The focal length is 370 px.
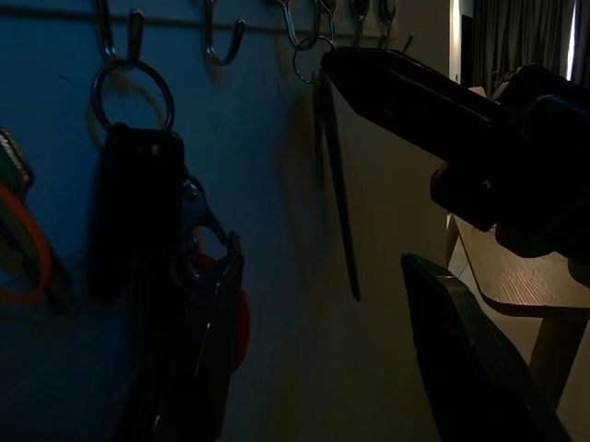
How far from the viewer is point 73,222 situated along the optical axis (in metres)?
0.095

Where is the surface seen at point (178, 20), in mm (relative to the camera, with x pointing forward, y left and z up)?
(113, 36, 62)

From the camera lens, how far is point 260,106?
0.160 m

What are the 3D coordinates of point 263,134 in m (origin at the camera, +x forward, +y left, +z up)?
(0.164, 0.014, 0.039)

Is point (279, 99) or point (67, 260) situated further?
point (279, 99)

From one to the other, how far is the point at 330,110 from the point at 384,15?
0.099 metres

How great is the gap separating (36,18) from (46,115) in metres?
0.021

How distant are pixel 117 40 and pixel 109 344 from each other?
8.4 centimetres

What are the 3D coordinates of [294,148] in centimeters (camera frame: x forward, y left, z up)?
(18.5, 0.0, 3.7)

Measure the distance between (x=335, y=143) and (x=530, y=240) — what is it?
0.106 meters

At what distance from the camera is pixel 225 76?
137 millimetres

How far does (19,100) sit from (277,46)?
108 mm

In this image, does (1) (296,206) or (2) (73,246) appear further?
(1) (296,206)

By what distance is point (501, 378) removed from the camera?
0.213 ft

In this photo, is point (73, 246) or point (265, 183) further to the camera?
point (265, 183)

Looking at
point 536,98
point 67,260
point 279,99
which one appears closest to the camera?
point 67,260

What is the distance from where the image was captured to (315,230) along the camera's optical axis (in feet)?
0.684

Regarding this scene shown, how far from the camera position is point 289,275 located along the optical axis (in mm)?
193

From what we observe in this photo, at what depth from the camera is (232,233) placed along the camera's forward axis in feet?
0.380

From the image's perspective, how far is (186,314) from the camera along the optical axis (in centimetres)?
7.9

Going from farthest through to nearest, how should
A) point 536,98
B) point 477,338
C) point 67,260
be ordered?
point 536,98, point 67,260, point 477,338

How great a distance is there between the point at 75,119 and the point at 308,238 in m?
0.133

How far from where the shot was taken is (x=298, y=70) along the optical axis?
0.579ft
